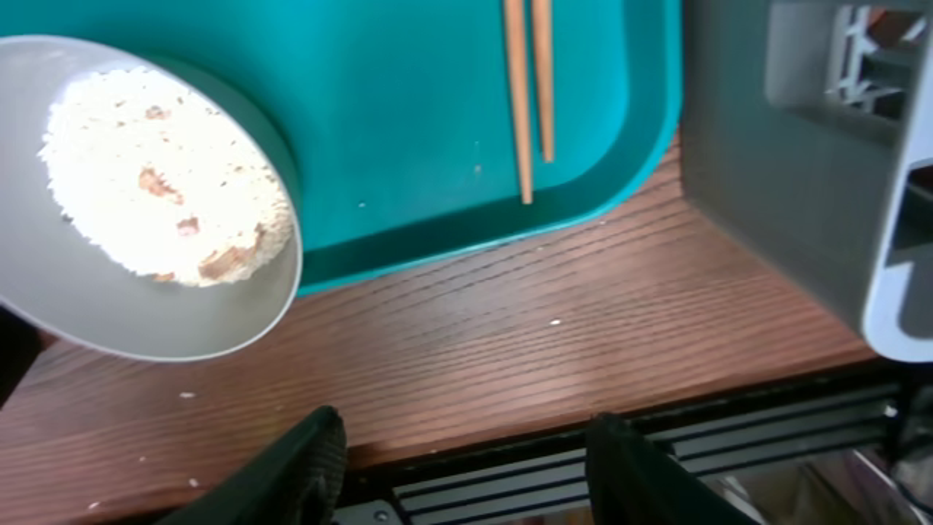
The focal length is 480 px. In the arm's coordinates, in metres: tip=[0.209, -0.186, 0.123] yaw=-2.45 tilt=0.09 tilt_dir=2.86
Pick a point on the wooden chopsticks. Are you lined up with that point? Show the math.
Wooden chopsticks: at (519, 88)
Going straight down, the gripper lands at: (452, 191)
Error right in the picture: about 0.026 m
Error up in the picture: about 0.044 m
Picture right, in the arm's axes = (cos(yaw), sin(yaw)) = (cos(-2.45), sin(-2.45)) = (-0.770, -0.638)
Picture up, in the arm's axes = (-sin(yaw), cos(yaw)) = (0.638, -0.770)
Move = error right * picture right + error up * picture up = 0.026 * (-0.770, -0.638) + 0.044 * (0.638, -0.770) = (0.008, -0.050) m
Goal = tip + move = (0.209, -0.186) + (0.008, -0.050) = (0.217, -0.236) m
Length of the move = sqrt(0.008^2 + (-0.050)^2) = 0.051 m
Lined up (within 0.02 m)? 0.051 >= 0.02, so no
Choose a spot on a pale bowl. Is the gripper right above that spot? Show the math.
Pale bowl: at (131, 315)
Going straight down, the gripper lands at: (452, 191)
Error right in the picture: about -0.135 m
Error up in the picture: about -0.043 m
Picture right, in the arm's axes = (cos(yaw), sin(yaw)) = (cos(-2.45), sin(-2.45)) = (-0.770, -0.638)
Picture up, in the arm's axes = (-sin(yaw), cos(yaw)) = (0.638, -0.770)
Move = error right * picture right + error up * picture up = -0.135 * (-0.770, -0.638) + (-0.043) * (0.638, -0.770) = (0.077, 0.119) m
Goal = tip + move = (0.209, -0.186) + (0.077, 0.119) = (0.286, -0.067) m
Length of the move = sqrt(0.077^2 + 0.119^2) = 0.142 m
Lined up (within 0.02 m)? 0.142 >= 0.02, so no
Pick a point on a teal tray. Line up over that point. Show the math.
Teal tray: at (423, 131)
Going straight down, the gripper lands at: (452, 191)
Error right in the picture: about -0.011 m
Error up in the picture: about 0.026 m
Picture right, in the arm's axes = (cos(yaw), sin(yaw)) = (cos(-2.45), sin(-2.45)) = (-0.770, -0.638)
Picture up, in the arm's axes = (-sin(yaw), cos(yaw)) = (0.638, -0.770)
Move = error right * picture right + error up * picture up = -0.011 * (-0.770, -0.638) + 0.026 * (0.638, -0.770) = (0.025, -0.013) m
Goal = tip + move = (0.209, -0.186) + (0.025, -0.013) = (0.234, -0.199) m
Length of the move = sqrt(0.025^2 + (-0.013)^2) = 0.028 m
Lined up already (within 0.02 m)? 0.028 >= 0.02, so no
